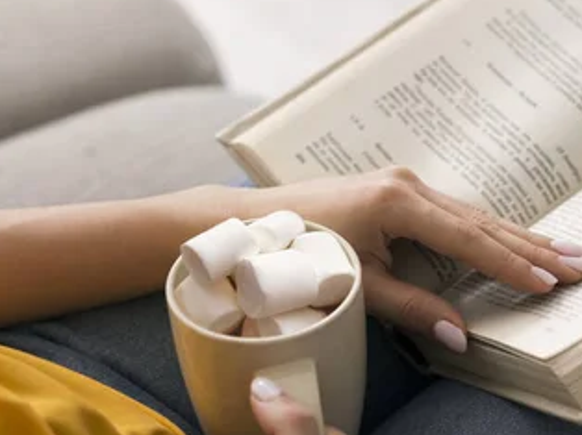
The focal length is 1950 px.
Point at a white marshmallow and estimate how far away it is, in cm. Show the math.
Pixel: (277, 284)
Edge pixels: (238, 293), (316, 274)
Apparent span = sqrt((316 - 238)**2 + (293 - 274)**2) = 80 px
Real span ~ 3.2 cm
Depth = focal length * real span / apparent span = 1950 * 3.2 / 80 = 78.0 cm
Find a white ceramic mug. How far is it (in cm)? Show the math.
Pixel: (258, 354)
Edge pixels: (195, 408), (364, 330)
Apparent span = sqrt((364 - 195)**2 + (408 - 330)**2) = 186 px
Real span ~ 7.6 cm
Depth = focal length * real span / apparent span = 1950 * 7.6 / 186 = 79.7 cm
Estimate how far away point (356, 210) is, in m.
0.868
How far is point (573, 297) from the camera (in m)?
0.862
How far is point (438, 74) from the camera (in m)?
0.965
